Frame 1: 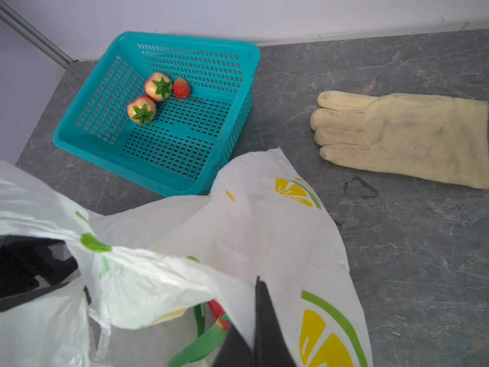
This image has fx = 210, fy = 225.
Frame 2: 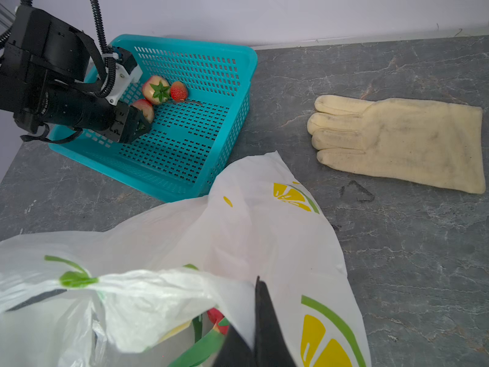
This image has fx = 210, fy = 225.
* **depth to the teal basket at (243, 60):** 0.346 metres.
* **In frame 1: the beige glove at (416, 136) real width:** 0.130 metres.
